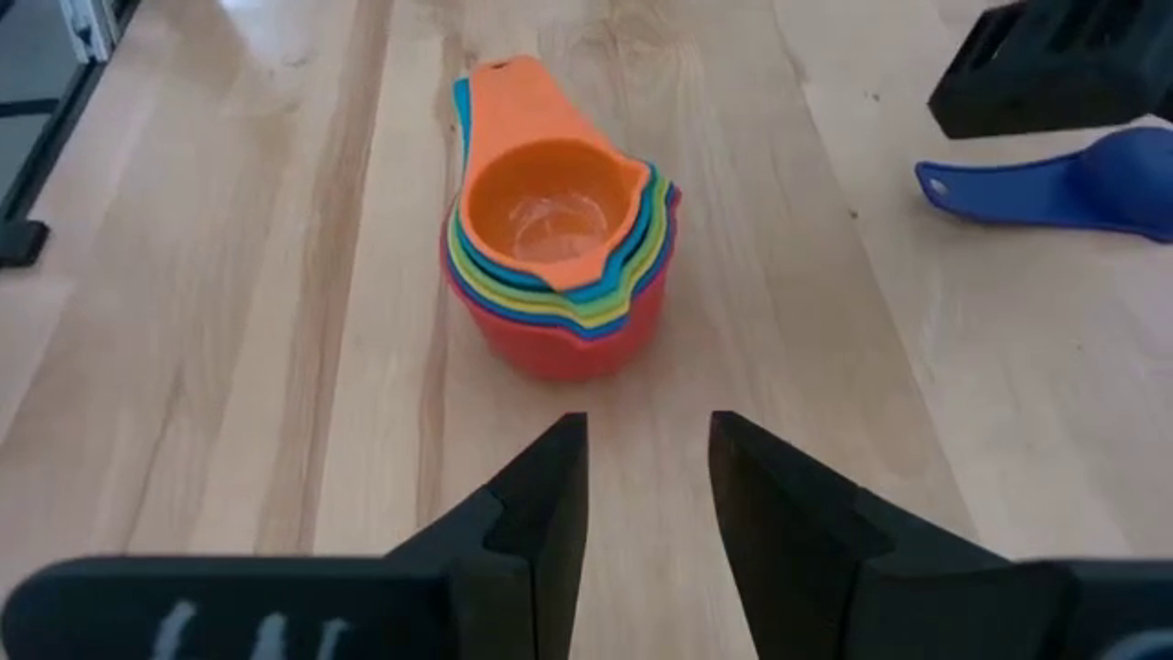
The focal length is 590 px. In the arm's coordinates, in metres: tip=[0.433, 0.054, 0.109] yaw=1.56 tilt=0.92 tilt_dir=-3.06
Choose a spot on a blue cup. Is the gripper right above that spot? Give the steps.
Blue cup: at (1052, 193)
Going straight down, the gripper lands at: (658, 556)
Offset right in the image ~ 0.186 m
Offset up in the image ~ 0.152 m
Image right, in the arm's axes = (cos(yaw), sin(yaw)) = (cos(1.56), sin(1.56)) = (0.011, 1.000)
Image up, in the arm's axes = (-sin(yaw), cos(yaw)) = (-1.000, 0.011)
Move = offset right * image right + offset up * image up = 0.186 * (0.011, 1.000) + 0.152 * (-1.000, 0.011) = (-0.150, 0.188) m
Goal = tip + move = (0.433, 0.054) + (-0.150, 0.188) = (0.283, 0.242) m
Distance to move = sqrt((-0.150)**2 + 0.188**2) = 0.241 m
Lined up (within 0.02 m)? 0.241 >= 0.02, so no
